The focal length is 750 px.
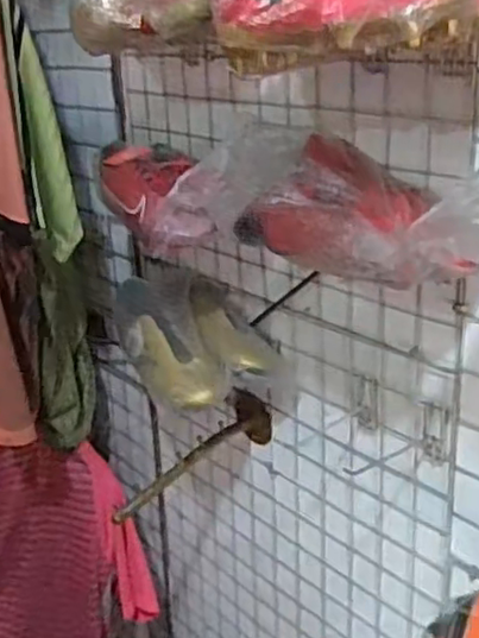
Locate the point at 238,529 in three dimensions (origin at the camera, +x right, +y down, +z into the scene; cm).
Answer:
(-0.2, 33.6, 120.9)

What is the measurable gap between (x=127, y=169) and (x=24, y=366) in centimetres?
38.5

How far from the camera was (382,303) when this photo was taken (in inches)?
33.15

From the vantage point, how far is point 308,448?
1.013m

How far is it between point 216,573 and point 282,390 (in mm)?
452

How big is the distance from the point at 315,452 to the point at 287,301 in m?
0.209

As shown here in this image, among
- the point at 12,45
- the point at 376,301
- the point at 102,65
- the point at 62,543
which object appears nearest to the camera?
the point at 376,301

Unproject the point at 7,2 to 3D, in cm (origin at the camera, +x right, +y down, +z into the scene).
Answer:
(-29.3, -40.0, 95.2)

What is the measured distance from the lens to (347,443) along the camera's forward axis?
3.096 ft

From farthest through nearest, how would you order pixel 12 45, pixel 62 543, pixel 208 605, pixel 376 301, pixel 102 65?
pixel 62 543
pixel 208 605
pixel 102 65
pixel 12 45
pixel 376 301

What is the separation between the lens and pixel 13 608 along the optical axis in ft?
5.027

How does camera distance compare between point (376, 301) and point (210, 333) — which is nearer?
point (376, 301)

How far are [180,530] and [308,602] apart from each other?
12.74 inches

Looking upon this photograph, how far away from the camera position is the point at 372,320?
86.0cm

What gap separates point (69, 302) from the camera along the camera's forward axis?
1.296 m

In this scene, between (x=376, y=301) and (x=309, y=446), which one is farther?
(x=309, y=446)

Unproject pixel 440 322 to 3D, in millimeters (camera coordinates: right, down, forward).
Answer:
(211, 4, 785)

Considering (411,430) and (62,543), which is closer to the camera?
(411,430)

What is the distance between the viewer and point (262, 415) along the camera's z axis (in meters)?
1.081

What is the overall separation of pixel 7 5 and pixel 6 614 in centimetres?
115.9

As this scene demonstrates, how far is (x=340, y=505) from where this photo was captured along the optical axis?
39.17 inches

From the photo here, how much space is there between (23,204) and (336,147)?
0.459 metres

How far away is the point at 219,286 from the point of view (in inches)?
41.08
